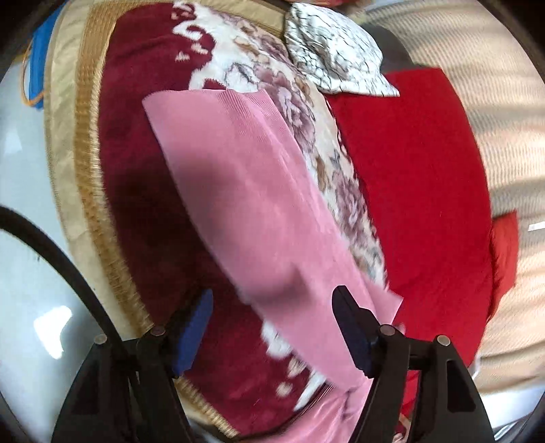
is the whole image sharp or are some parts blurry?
Somewhat soft, with blurry parts
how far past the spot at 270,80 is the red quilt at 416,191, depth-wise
25.4 cm
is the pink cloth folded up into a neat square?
No, it's stretched out in a long strip.
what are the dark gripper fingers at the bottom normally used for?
Grasping and holding objects
